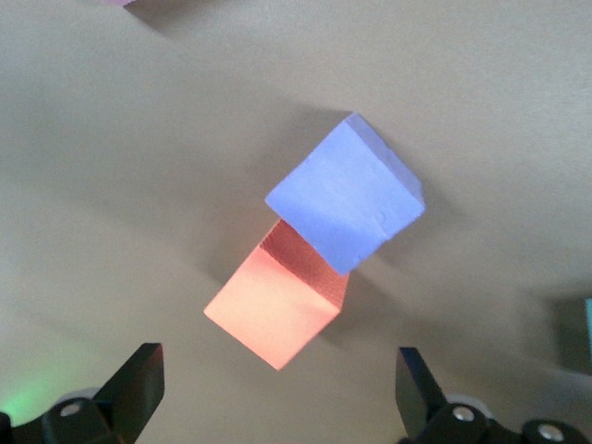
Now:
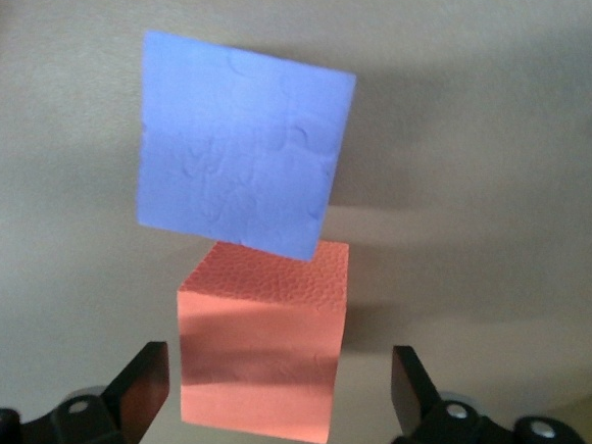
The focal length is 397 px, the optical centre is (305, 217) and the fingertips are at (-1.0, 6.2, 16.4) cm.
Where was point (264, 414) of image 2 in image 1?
[255, 336]
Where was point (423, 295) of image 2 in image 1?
[373, 321]
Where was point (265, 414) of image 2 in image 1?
[256, 336]
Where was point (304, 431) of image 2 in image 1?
[271, 357]
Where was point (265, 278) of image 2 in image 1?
[303, 264]
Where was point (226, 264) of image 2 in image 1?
[283, 241]
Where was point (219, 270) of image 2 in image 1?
[279, 243]
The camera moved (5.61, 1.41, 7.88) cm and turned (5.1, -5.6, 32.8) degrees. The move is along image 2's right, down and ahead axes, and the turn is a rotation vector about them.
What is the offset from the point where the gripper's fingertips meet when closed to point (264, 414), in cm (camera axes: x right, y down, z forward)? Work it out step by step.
Same point in image 1: (255, 336)
Lens distortion: small
Without the rotation = (255, 336) rotated by (-5.1, 5.6, -32.8) degrees = (376, 372)
Disparity in x = 376 - 264 = 112 px
Pixels from centre = 376 - 305 = 71 px
Depth = (focal length * move right - pixels from centre * move ahead) / disparity = (397 * 5.61 - 71 * 7.88) / 112 = (2227.17 - 559.48) / 112 = 1667.69 / 112 = 14.9 cm
Right of the camera = (x - centre x) * depth / focal length = (264 - 305) * 14.9 / 397 = -1.5 cm
Down from the camera = (y - centre y) * depth / focal length = (414 - 217) * 14.9 / 397 = 7.4 cm
From the fingertips = (right, down, depth) - fingertips = (-1.5, 7.4, 14.9) - (-1.0, 6.2, 16.4) = (-0.5, 1.2, -1.5) cm
Between the fingers? maybe
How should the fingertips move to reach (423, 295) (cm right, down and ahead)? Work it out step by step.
Same point in image 1: (373, 321)
Lens distortion: small
Without the rotation = (373, 321) rotated by (-5.1, 5.6, -32.8) degrees = (472, 293)
Disparity in x = 472 - 423 = 49 px
Pixels from centre = 472 - 305 = 167 px
Depth = (focal length * move right - pixels from centre * move ahead) / disparity = (397 * 5.61 - 167 * 7.88) / 49 = (2227.17 - 1315.96) / 49 = 911.21 / 49 = 18.6 cm
Right of the camera = (x - centre x) * depth / focal length = (423 - 305) * 18.6 / 397 = 5.5 cm
Down from the camera = (y - centre y) * depth / focal length = (295 - 217) * 18.6 / 397 = 3.7 cm
From the fingertips = (right, down, depth) - fingertips = (5.5, 3.7, 18.6) - (-1.0, 6.2, 16.4) = (6.5, -2.5, 2.2) cm
Between the fingers? no
